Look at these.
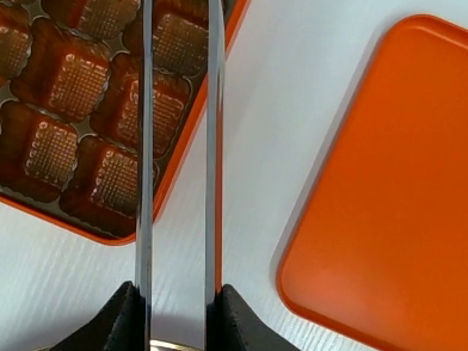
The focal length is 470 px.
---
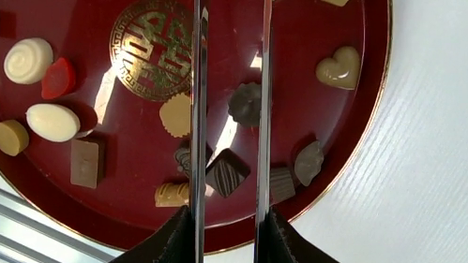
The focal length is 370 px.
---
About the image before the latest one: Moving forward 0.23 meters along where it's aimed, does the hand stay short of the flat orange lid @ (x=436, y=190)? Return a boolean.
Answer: False
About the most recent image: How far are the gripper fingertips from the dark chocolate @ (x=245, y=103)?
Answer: About 0.109 meters
